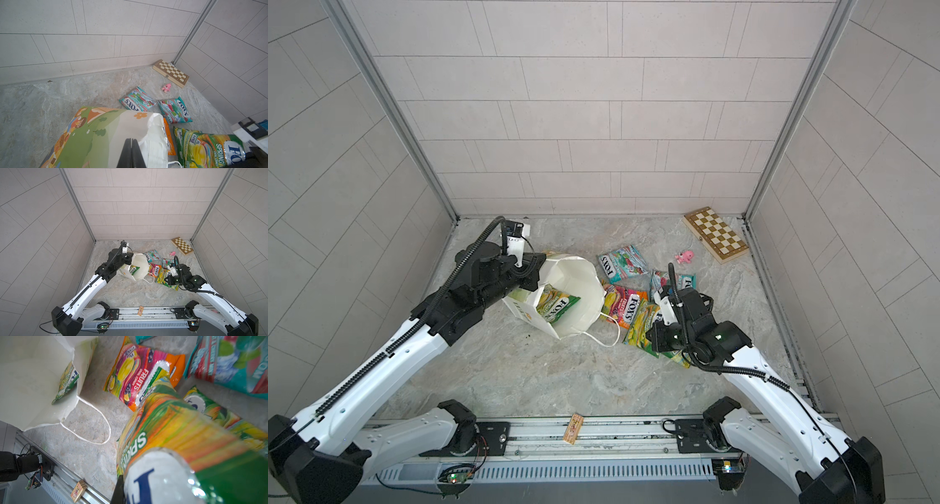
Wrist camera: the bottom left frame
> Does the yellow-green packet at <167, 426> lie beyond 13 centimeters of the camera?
No
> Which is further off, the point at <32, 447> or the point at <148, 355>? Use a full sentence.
Of the point at <32, 447> and the point at <148, 355>, the camera is farther from the point at <32, 447>.
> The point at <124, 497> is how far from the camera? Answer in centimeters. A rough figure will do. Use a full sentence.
From the lens, the point at <124, 497> is about 6 centimeters away.
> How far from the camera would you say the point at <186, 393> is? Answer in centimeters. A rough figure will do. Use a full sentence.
Along the camera's viewing axis, the point at <186, 393> is 19 centimeters out.
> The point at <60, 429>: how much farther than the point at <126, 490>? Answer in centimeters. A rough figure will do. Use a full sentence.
The additional distance from the camera to the point at <60, 429>, beyond the point at <126, 490>, is 30 centimeters.
